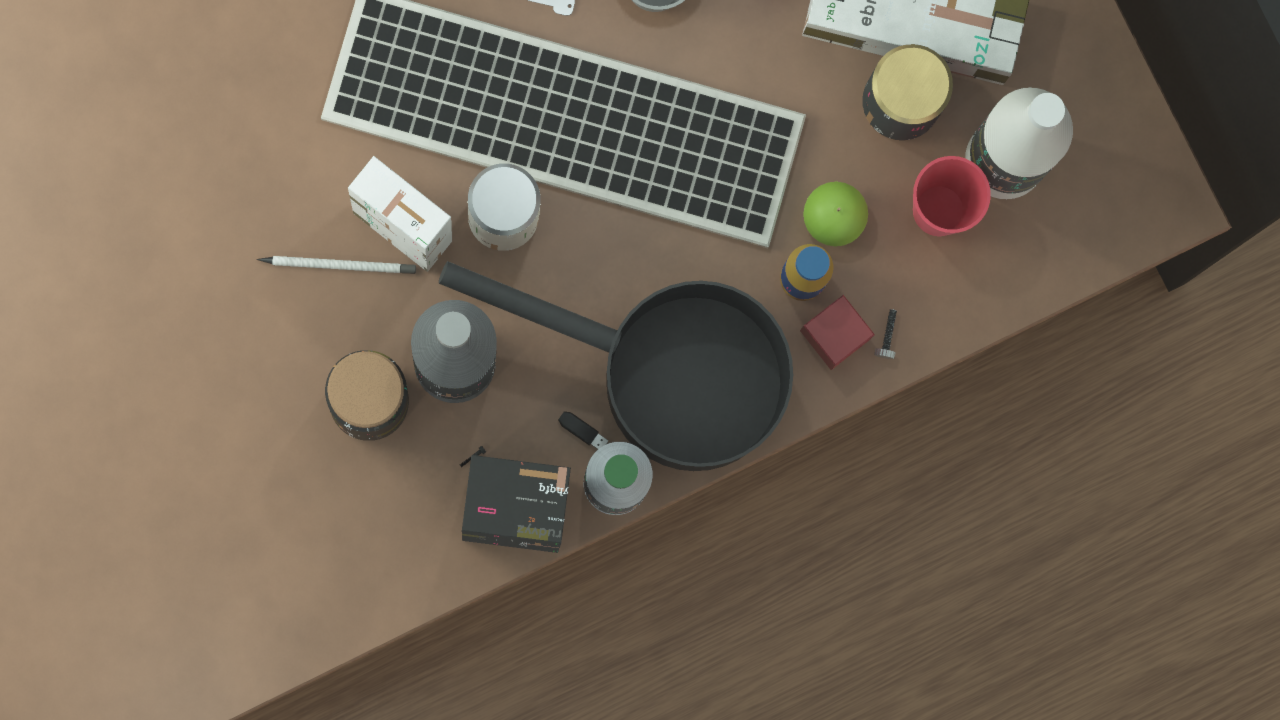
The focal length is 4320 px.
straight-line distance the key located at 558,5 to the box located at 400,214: 1 foot
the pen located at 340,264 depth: 13 feet
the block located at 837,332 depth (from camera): 13 feet
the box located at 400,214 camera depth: 13 feet
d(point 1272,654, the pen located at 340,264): 4 feet
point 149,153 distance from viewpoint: 13 feet
